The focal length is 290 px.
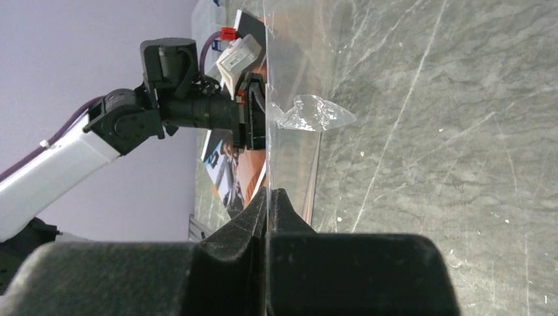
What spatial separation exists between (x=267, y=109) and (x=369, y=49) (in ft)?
0.497

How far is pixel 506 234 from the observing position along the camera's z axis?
0.231 meters

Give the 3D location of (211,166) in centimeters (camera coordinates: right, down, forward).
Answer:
(-17.6, 2.2, 75.3)

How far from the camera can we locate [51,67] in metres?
0.682

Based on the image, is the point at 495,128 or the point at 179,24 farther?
the point at 179,24

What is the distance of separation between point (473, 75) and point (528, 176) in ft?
0.321

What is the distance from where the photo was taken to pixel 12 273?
14.67 inches

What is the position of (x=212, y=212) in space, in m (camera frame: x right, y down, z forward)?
(-0.172, 0.141, 0.749)

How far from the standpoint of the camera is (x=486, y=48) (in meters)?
0.247

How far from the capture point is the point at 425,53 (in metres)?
0.291

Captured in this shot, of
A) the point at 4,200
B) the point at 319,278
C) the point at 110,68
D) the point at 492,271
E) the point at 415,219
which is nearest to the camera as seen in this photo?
the point at 319,278

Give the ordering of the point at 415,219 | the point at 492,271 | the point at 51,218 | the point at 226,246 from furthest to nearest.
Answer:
the point at 51,218 → the point at 415,219 → the point at 492,271 → the point at 226,246

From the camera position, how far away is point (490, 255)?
9.49 inches

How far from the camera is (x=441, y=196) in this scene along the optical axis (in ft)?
0.904

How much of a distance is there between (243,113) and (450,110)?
0.240 m

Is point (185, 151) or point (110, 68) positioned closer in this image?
point (110, 68)

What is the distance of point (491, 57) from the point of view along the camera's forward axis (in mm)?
243

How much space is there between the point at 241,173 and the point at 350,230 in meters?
0.307

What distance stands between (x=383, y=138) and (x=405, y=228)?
103 mm

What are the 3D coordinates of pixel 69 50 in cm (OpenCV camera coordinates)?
(-51.1, -26.3, 70.0)

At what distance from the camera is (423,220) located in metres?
0.289

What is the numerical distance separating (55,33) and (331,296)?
90.2 cm
